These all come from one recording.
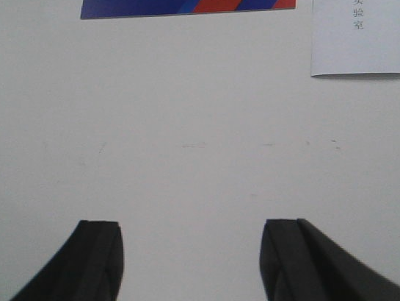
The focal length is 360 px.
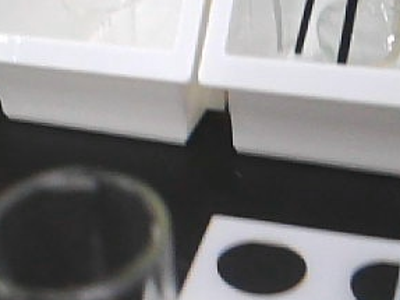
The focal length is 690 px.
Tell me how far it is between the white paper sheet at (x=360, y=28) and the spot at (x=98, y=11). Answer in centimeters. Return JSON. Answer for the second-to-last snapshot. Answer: {"result_cm": 63.6}
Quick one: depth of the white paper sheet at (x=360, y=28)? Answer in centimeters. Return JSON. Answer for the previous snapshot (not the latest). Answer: {"result_cm": 81.6}
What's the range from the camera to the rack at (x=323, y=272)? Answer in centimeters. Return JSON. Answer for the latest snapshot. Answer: {"result_cm": 17.7}
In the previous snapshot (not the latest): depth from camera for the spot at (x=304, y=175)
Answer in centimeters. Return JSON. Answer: {"result_cm": 79.2}
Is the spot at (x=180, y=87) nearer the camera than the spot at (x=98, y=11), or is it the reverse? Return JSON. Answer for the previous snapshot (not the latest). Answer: {"result": "spot at (x=180, y=87)"}
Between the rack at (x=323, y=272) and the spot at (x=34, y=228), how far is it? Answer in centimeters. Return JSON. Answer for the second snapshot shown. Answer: {"result_cm": 10.6}
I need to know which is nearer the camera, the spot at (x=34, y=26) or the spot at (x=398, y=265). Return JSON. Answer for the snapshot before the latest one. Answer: {"result": "spot at (x=398, y=265)"}
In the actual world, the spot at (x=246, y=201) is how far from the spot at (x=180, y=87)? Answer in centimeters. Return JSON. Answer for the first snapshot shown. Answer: {"result_cm": 29.3}
